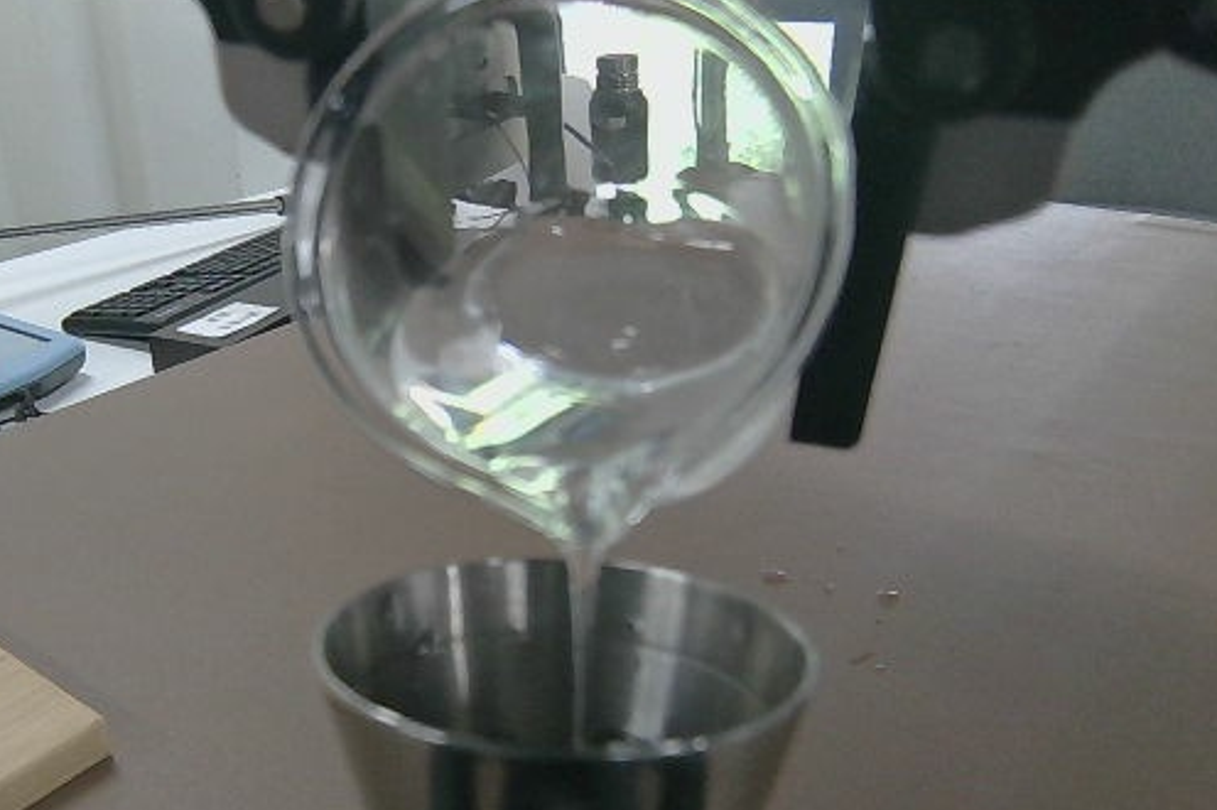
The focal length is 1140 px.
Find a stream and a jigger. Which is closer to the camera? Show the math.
Stream: at (580, 580), depth ≈ 12.4 cm
Jigger: at (565, 786), depth ≈ 8.8 cm
Comparison: 8.8 < 12.4
Closer: jigger
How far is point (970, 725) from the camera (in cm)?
41.1
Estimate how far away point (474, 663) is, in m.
0.128
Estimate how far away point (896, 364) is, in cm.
72.5
